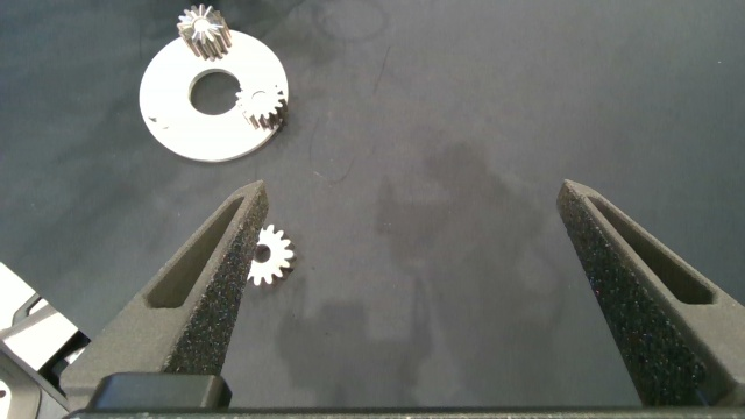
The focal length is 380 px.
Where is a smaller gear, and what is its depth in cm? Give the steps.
Position in the image: (262, 104)
Edge pixels: (242, 112), (286, 105)
Apparent span = √((286 - 242)² + (112 - 105)²) = 45 px
Real span ≈ 3.9 cm
Distance from the camera = focal length · real span / apparent span = 380 · 3.9 / 45 = 32.9 cm
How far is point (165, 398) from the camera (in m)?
0.059
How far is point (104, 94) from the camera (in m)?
0.361
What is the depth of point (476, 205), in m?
0.366
